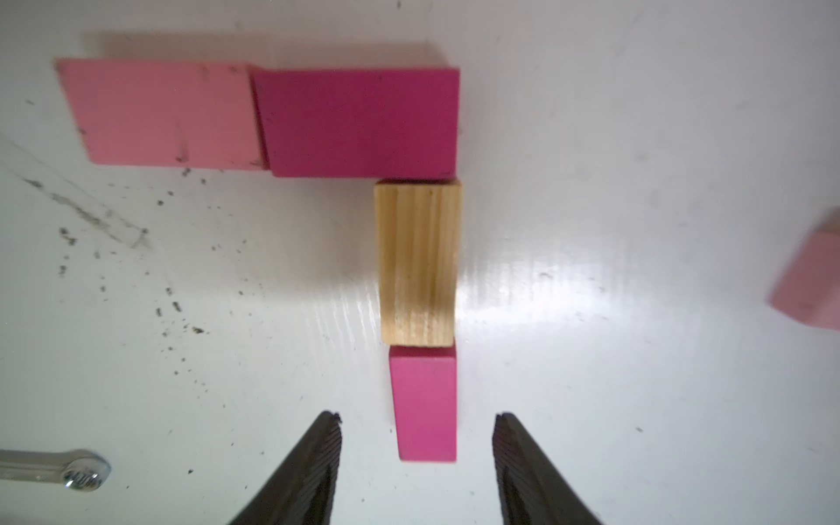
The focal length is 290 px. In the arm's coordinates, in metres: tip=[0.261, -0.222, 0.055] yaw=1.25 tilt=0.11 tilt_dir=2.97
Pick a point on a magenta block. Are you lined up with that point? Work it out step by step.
Magenta block: at (424, 383)
Where the gripper would land: (420, 365)
Error right in the picture ≈ 0.002 m
Error up in the picture ≈ -0.009 m
Picture right, in the arm's axes = (cos(yaw), sin(yaw)) = (cos(1.25), sin(1.25)) = (0.315, 0.949)
Picture up, in the arm's axes = (-sin(yaw), cos(yaw)) = (-0.949, 0.315)
Move = error right · picture right + error up · picture up = 0.002 · (0.315, 0.949) + (-0.009) · (-0.949, 0.315) = (0.009, -0.001) m
New position = tip + move = (0.261, -0.222) + (0.009, -0.001) = (0.270, -0.223) m
Distance to move = √(0.009² + (-0.001)²) = 0.009 m
Lined up (within 0.02 m)? 0.009 < 0.02, so yes
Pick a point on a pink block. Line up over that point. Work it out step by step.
Pink block: at (159, 113)
Where the gripper would land: (420, 365)
Error right in the picture ≈ -0.079 m
Error up in the picture ≈ 0.090 m
Picture right, in the arm's axes = (cos(yaw), sin(yaw)) = (cos(1.25), sin(1.25)) = (0.315, 0.949)
Picture up, in the arm's axes = (-sin(yaw), cos(yaw)) = (-0.949, 0.315)
Move = error right · picture right + error up · picture up = -0.079 · (0.315, 0.949) + 0.090 · (-0.949, 0.315) = (-0.110, -0.047) m
New position = tip + move = (0.261, -0.222) + (-0.110, -0.047) = (0.151, -0.269) m
Distance to move = √((-0.110)² + (-0.047)²) = 0.120 m
Lined up already (within 0.02 m)? 0.120 ≥ 0.02, so no
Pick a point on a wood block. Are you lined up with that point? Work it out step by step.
Wood block: at (418, 210)
Where the gripper would land: (420, 365)
Error right in the picture ≈ 0.000 m
Error up in the picture ≈ 0.061 m
Picture right, in the arm's axes = (cos(yaw), sin(yaw)) = (cos(1.25), sin(1.25)) = (0.315, 0.949)
Picture up, in the arm's axes = (-sin(yaw), cos(yaw)) = (-0.949, 0.315)
Move = error right · picture right + error up · picture up = 0.000 · (0.315, 0.949) + 0.061 · (-0.949, 0.315) = (-0.058, 0.019) m
New position = tip + move = (0.261, -0.222) + (-0.058, 0.019) = (0.203, -0.203) m
Distance to move = √((-0.058)² + 0.019²) = 0.061 m
Lined up (within 0.02 m)? 0.061 ≥ 0.02, so no
